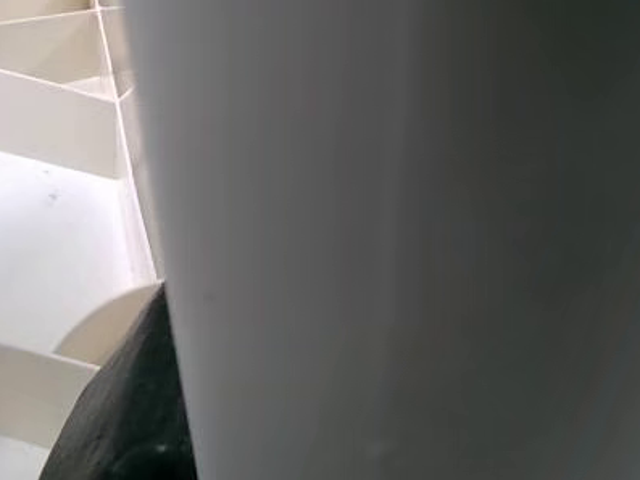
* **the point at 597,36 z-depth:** 3.9 cm
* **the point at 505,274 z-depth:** 4.9 cm
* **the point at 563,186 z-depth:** 4.5 cm
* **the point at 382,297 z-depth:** 5.1 cm
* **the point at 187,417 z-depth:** 6.2 cm
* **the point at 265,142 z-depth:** 4.8 cm
